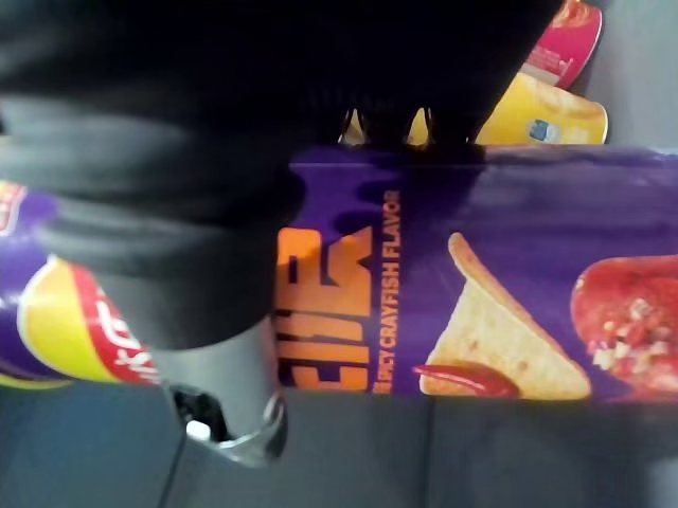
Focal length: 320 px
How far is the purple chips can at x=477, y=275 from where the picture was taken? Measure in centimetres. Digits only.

8

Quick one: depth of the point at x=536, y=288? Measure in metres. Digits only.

0.08

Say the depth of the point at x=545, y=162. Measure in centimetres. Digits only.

8

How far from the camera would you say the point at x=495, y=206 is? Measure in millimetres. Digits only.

78

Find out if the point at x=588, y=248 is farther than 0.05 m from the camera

Yes

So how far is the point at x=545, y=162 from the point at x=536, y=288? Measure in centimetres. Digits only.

3

